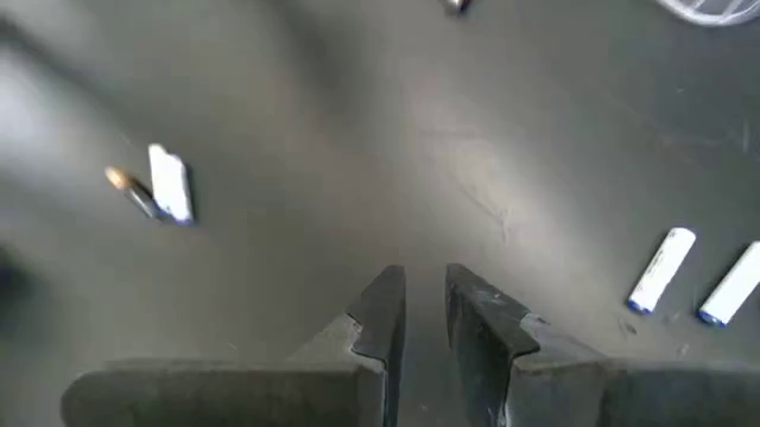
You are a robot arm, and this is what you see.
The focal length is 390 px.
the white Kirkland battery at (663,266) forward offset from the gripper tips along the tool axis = 6.4 centimeters.
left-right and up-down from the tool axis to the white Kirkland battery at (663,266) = Right by 11.9 centimeters; down by 2.9 centimeters.
